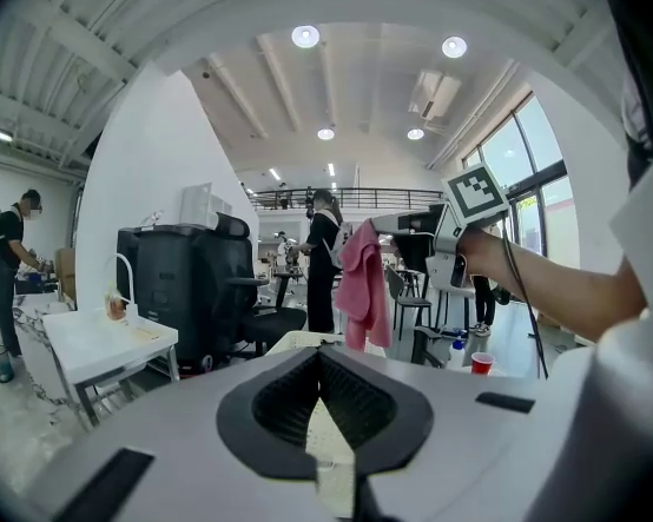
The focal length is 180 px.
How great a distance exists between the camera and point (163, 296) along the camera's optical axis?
868 millimetres

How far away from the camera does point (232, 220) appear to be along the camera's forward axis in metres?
1.21

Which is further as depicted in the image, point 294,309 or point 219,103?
point 219,103

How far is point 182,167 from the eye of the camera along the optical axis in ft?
6.40

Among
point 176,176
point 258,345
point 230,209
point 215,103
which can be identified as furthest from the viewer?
point 215,103

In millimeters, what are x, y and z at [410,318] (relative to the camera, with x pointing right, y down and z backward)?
(1278, 873, -2522)

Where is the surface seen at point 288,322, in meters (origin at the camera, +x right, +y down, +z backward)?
(-0.244, 0.398, -1.100)

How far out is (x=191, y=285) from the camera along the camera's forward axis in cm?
94.9

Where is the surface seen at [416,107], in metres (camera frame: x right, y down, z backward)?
(2.496, -4.077, -3.624)

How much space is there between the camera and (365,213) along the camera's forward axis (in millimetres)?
5921

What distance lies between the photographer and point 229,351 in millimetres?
1209

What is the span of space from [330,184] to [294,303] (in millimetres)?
5310

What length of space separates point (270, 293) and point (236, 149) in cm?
637.7

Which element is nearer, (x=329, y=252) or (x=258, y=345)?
(x=258, y=345)

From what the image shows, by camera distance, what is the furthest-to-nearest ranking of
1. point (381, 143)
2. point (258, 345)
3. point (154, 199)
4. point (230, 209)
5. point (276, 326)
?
1. point (381, 143)
2. point (230, 209)
3. point (154, 199)
4. point (258, 345)
5. point (276, 326)

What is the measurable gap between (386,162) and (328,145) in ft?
7.33

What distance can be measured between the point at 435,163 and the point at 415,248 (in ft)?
23.46

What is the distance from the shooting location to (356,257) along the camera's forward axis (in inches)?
11.51

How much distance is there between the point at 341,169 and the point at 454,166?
13.216ft

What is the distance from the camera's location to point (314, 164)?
6.18 meters

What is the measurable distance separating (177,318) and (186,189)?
2222 mm

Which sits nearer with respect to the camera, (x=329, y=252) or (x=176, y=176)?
(x=329, y=252)

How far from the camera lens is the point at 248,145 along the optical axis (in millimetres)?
6122
